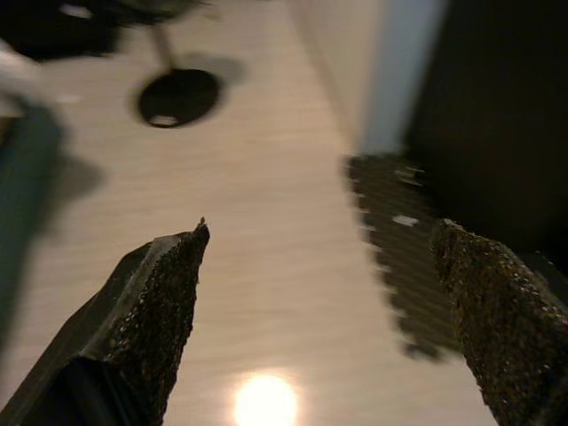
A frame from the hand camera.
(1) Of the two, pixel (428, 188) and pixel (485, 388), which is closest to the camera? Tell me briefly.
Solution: Pixel (485, 388), it seems.
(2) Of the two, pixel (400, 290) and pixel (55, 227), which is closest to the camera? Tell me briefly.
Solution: Pixel (400, 290), it seems.
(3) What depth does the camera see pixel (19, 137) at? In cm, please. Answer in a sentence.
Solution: Its depth is about 84.7cm.
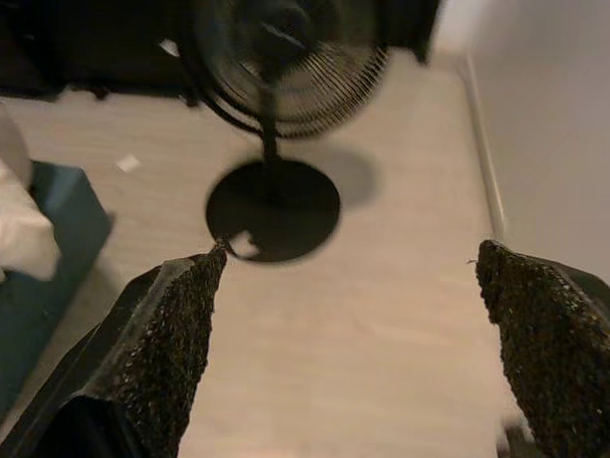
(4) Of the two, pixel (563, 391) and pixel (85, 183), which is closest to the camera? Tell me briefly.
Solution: Pixel (563, 391), it seems.
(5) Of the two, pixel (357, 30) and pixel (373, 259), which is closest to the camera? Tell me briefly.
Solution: Pixel (357, 30), it seems.
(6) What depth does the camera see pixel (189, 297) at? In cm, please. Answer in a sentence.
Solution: Its depth is about 8.5cm.
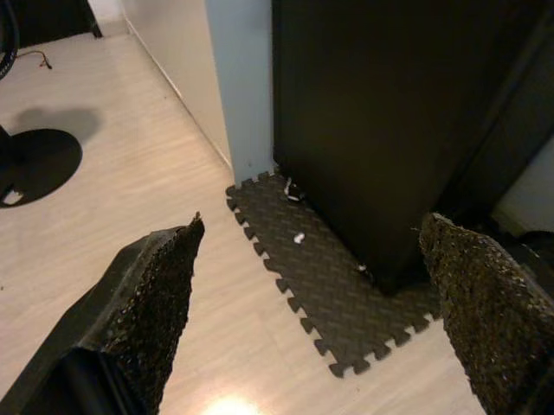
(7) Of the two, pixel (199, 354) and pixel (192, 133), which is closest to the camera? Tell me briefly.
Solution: Pixel (199, 354), it seems.
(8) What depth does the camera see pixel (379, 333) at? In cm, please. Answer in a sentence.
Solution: Its depth is about 72.9cm.
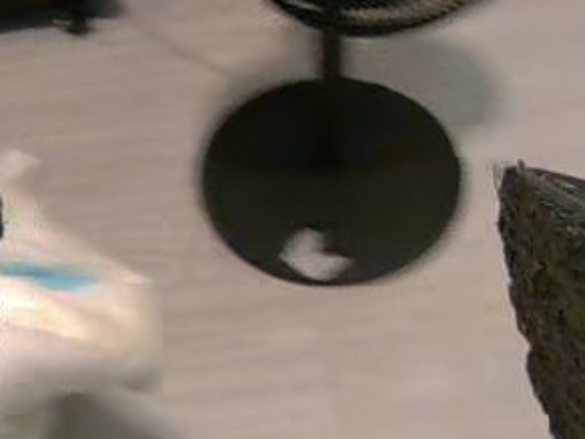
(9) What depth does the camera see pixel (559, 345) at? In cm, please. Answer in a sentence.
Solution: Its depth is about 9.8cm.
